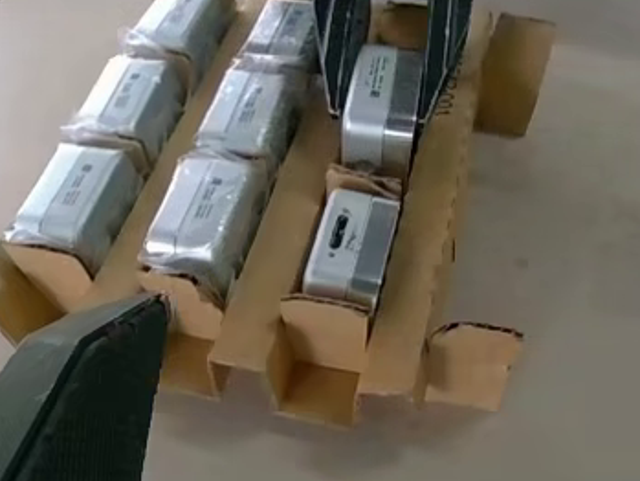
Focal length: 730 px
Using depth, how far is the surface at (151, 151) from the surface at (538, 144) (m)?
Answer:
~0.15 m
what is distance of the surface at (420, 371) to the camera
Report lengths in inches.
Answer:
~8 in
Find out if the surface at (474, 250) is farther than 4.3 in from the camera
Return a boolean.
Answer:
true
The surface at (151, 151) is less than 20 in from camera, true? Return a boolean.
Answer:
true
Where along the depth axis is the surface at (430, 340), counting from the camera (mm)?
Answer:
~204 mm
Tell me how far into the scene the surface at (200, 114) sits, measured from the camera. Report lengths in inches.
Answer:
~10 in
